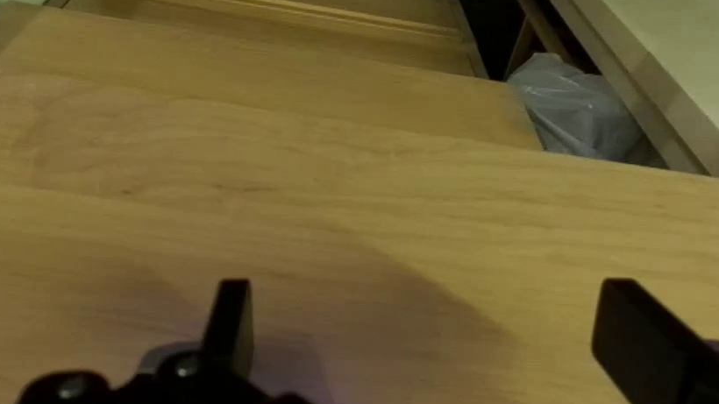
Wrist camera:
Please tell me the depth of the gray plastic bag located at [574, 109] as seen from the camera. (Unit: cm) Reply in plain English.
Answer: Along the camera's viewing axis, the gray plastic bag located at [574, 109] is 84.8 cm out.
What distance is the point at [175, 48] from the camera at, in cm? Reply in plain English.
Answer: The point at [175, 48] sits 73.6 cm from the camera.
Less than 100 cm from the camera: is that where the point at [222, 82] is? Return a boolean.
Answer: true
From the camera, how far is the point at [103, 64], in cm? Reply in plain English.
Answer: The point at [103, 64] is at a depth of 67.5 cm.
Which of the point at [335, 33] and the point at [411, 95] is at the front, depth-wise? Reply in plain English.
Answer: Of the point at [335, 33] and the point at [411, 95], nearest the camera position is the point at [411, 95].
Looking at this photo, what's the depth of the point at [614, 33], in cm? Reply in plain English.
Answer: The distance between the camera and the point at [614, 33] comes out to 82.2 cm.
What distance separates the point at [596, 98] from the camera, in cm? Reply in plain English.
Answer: The camera sees the point at [596, 98] at a depth of 84.3 cm.
